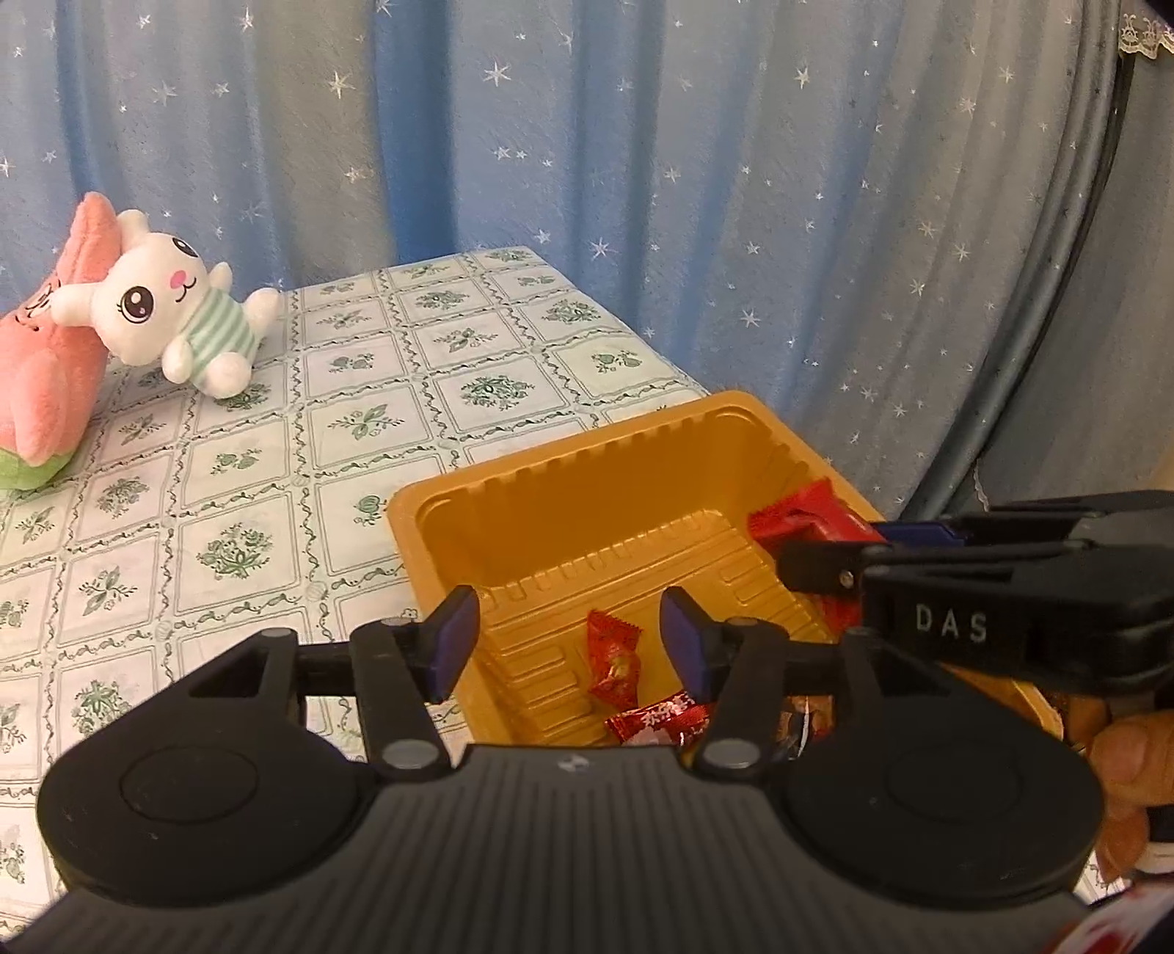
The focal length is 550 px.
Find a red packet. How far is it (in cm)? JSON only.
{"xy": [613, 641], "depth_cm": 24.6}
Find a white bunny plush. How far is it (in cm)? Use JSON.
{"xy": [156, 306], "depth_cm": 30.7}
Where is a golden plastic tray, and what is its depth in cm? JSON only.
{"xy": [613, 514], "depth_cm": 29.2}
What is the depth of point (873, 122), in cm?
62.3
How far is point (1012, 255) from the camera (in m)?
0.70
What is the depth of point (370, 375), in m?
0.41
